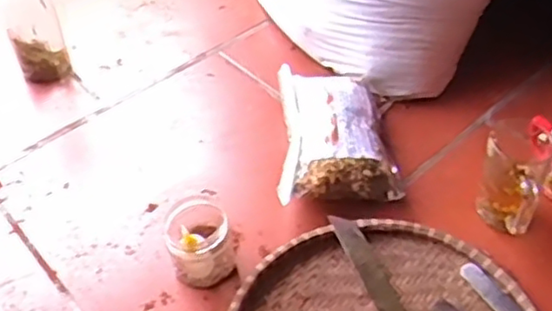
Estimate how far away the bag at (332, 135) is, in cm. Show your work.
Endpoints: (284, 63), (284, 205)
Physical size ~ 19.4 cm
Size in the image = 205 - 63 = 142 px
Focal length ~ 660 px
Distance = focal length * physical size / size in the image = 660 * 19.4 / 142 = 90.2 cm
